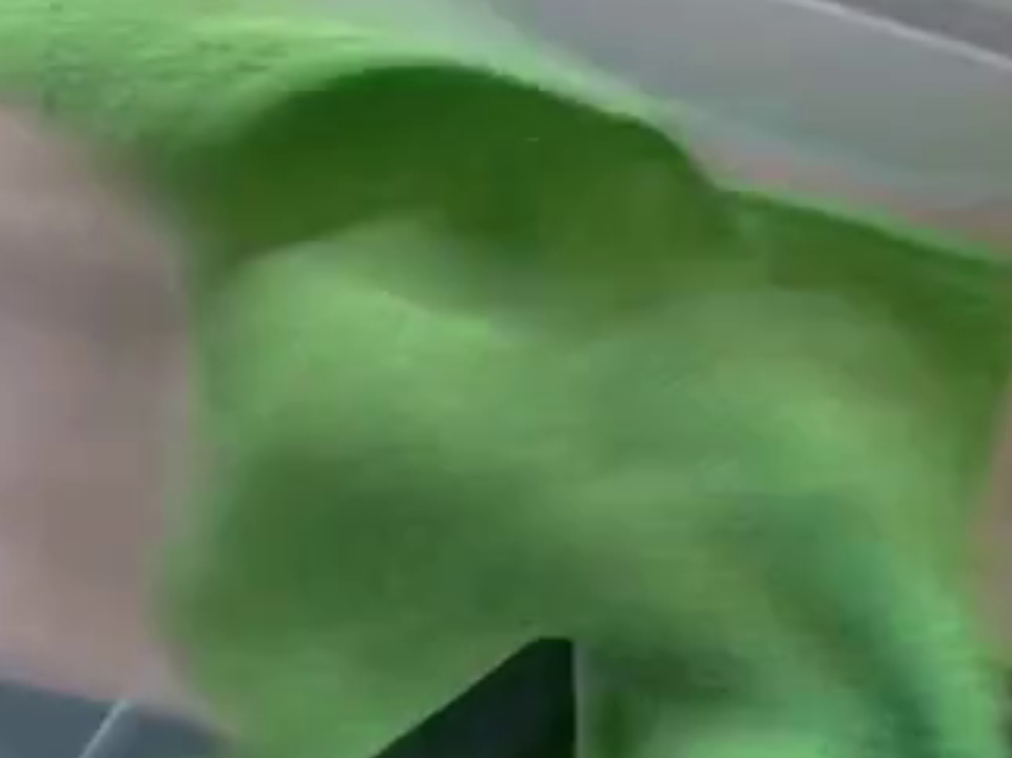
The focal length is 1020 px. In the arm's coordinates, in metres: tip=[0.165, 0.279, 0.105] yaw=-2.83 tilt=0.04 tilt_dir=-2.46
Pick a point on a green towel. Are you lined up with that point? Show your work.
Green towel: at (574, 477)
Where the gripper would land: (758, 678)
Gap right in the picture ≈ -0.019 m
Gap up in the picture ≈ 0.019 m
Picture right, in the arm's axes = (cos(yaw), sin(yaw)) = (cos(-2.83), sin(-2.83)) = (-0.952, -0.307)
Picture up, in the arm's axes = (-sin(yaw), cos(yaw)) = (0.307, -0.952)
Move = gap right × picture right + gap up × picture up = -0.019 × (-0.952, -0.307) + 0.019 × (0.307, -0.952) = (0.024, -0.012) m
Goal = tip + move = (0.165, 0.279) + (0.024, -0.012) = (0.189, 0.267) m
Distance to move = √(0.024² + (-0.012)²) = 0.027 m
Lined up (within 0.02 m)? 0.027 ≥ 0.02, so no
